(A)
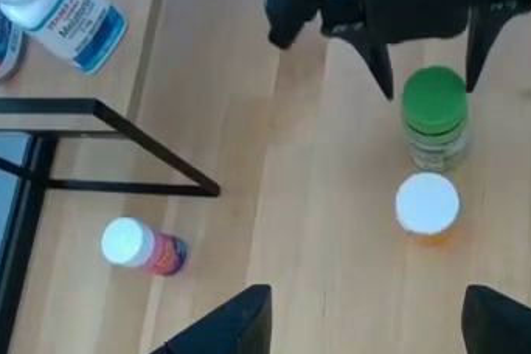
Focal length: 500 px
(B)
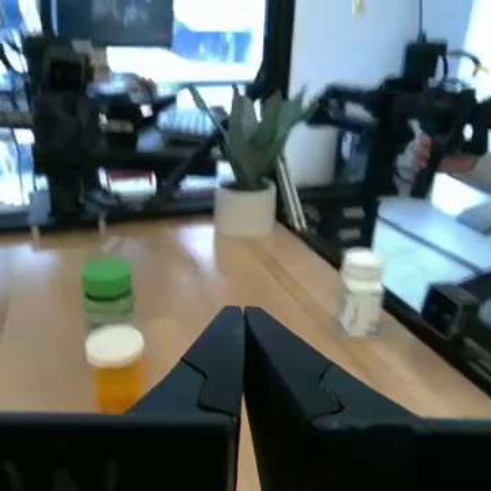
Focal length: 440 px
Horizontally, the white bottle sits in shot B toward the right.
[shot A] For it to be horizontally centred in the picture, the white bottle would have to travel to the right.
